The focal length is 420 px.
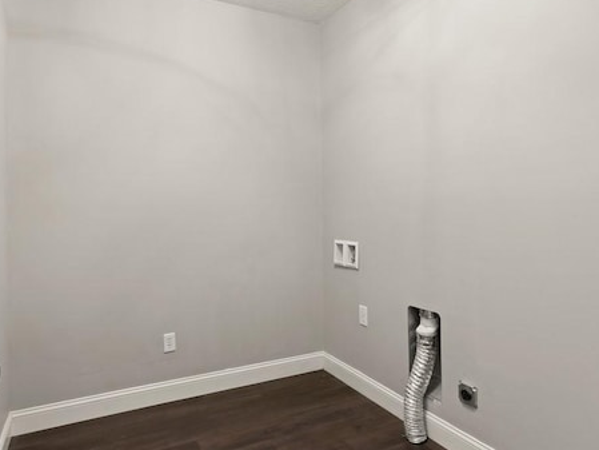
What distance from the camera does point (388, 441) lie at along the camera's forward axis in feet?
7.58

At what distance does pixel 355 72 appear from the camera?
2933 mm

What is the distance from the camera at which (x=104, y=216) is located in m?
2.60

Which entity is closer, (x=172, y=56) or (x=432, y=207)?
(x=432, y=207)

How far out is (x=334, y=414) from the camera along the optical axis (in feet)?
8.58

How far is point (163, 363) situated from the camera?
278cm

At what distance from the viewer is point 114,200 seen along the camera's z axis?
8.62ft

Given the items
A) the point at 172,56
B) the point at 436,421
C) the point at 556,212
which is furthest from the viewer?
the point at 172,56

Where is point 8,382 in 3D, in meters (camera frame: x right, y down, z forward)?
(-1.63, 0.88, 2.34)

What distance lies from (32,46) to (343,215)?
86.8 inches

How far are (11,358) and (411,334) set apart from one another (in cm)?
231

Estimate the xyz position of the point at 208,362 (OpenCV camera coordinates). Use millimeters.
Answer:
(-633, 955, 2926)

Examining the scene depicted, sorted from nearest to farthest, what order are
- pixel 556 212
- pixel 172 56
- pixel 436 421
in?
pixel 556 212, pixel 436 421, pixel 172 56

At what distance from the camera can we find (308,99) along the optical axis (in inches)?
129

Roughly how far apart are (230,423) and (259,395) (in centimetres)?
39

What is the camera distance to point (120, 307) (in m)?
2.66

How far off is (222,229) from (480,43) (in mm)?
1920

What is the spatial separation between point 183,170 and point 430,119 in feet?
5.24

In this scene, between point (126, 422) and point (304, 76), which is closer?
point (126, 422)

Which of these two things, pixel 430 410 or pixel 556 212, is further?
pixel 430 410

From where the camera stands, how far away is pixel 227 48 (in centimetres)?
296

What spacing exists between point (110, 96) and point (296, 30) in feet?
4.90

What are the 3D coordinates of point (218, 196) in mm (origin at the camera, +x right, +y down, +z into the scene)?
(-573, -197, 2946)
